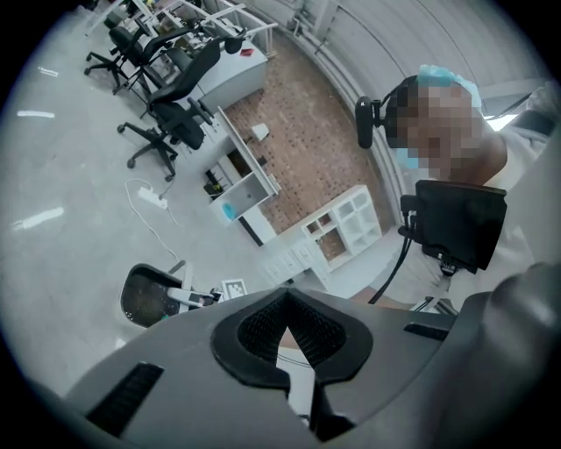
distance the white cubby shelf at <346, 224> to the surface at <241, 285> ... 1.96 m
